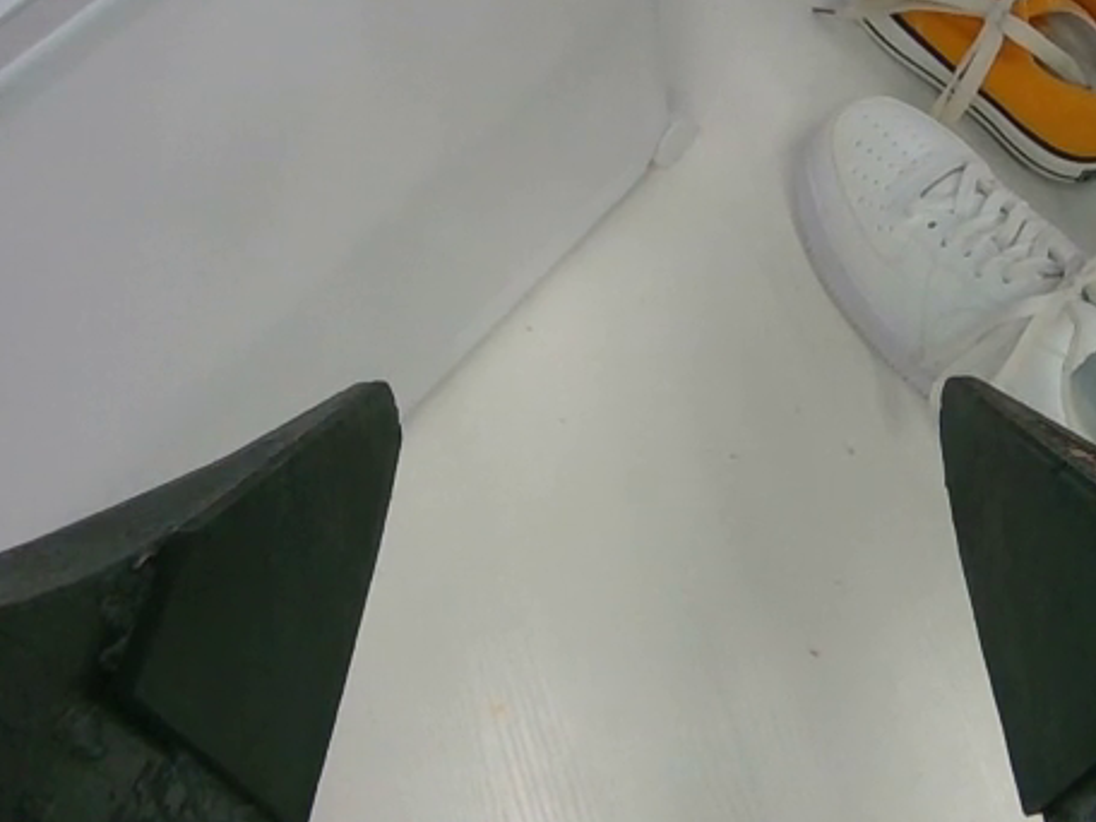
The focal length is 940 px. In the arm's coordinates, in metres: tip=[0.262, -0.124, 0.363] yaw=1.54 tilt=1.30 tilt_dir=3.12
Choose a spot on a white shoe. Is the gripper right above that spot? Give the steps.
White shoe: pixel (974, 277)
Where the gripper would land: (683, 602)
Gap right in the image ≈ 0.141 m
Gap up in the image ≈ 0.137 m
Image right, in the arm's axes = (cos(yaw), sin(yaw)) = (cos(1.54), sin(1.54)) = (0.031, 1.000)
Image up, in the arm's axes = (-sin(yaw), cos(yaw)) = (-1.000, 0.031)
Move = gap right · image right + gap up · image up = 0.141 · (0.031, 1.000) + 0.137 · (-1.000, 0.031) = (-0.133, 0.145) m
Goal = tip + move = (0.262, -0.124) + (-0.133, 0.145) = (0.129, 0.021) m
Distance to move = √((-0.133)² + 0.145²) = 0.197 m
Lined up (within 0.02 m)? 0.197 ≥ 0.02, so no
